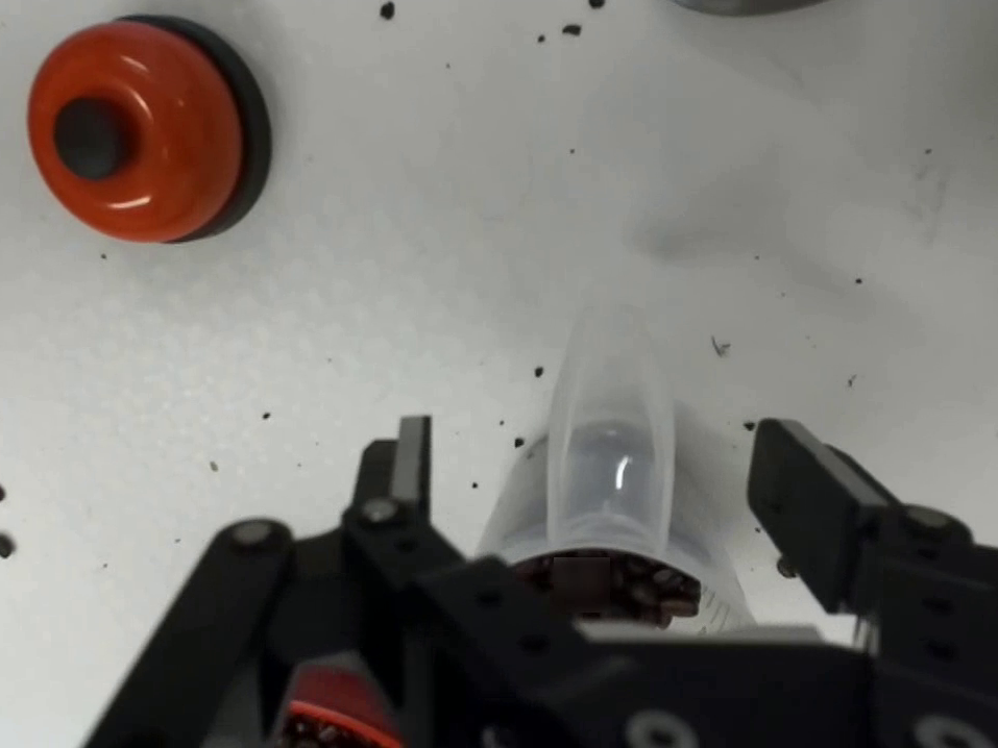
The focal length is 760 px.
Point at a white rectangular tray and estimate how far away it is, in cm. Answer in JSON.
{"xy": [780, 176], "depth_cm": 22.3}
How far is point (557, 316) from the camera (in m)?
0.249
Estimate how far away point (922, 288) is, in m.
0.225
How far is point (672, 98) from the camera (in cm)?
22.2
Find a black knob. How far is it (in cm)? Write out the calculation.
Position in the image: (90, 131)
Opposite edges: (82, 98), (98, 179)
Span in the image = √((98 - 82)² + (179 - 98)²) = 83 px
Actual span ≈ 2.2 cm
Depth = focal length · actual span / span in the image = 760 · 2.2 / 83 = 20.1 cm
